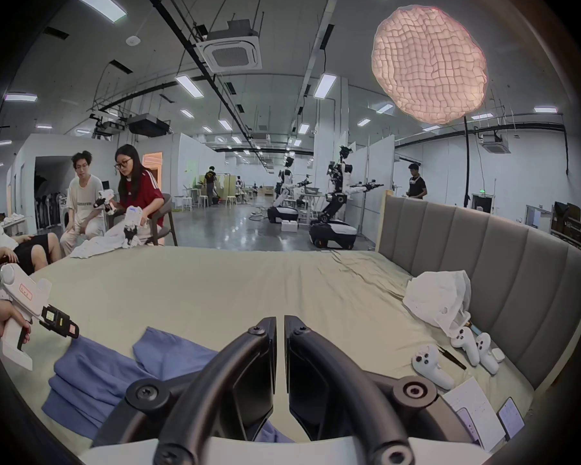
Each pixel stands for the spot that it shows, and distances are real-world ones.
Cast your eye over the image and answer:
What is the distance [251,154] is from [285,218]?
14.178ft

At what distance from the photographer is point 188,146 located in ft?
18.782

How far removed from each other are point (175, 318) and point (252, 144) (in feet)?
24.782

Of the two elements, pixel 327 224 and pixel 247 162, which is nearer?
pixel 327 224

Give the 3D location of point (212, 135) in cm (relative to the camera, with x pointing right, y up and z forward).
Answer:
(-325.5, 414.1, 662.6)

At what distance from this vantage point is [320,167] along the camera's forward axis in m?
5.680

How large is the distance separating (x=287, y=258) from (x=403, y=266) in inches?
23.19

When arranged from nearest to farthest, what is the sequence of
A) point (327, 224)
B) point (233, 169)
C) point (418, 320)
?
point (418, 320)
point (327, 224)
point (233, 169)

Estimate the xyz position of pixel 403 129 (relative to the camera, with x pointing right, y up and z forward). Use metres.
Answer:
(4.898, 4.480, 6.183)

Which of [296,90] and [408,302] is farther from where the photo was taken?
[296,90]

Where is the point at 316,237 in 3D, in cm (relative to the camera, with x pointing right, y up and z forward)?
(38.0, -7.8, 261.6)

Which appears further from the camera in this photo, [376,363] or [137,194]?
[137,194]

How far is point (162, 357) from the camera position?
0.865ft

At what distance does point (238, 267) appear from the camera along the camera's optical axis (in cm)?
75.7

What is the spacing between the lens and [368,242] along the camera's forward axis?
117.54 inches

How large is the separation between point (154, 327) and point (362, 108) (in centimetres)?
784.6

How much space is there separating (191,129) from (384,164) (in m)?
7.393

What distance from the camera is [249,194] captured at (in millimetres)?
6838

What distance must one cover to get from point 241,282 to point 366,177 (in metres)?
3.237

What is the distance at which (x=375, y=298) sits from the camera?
1.850ft

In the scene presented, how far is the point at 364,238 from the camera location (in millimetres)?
3220

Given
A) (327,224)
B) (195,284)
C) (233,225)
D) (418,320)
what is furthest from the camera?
(233,225)

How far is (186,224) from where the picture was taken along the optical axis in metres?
3.760
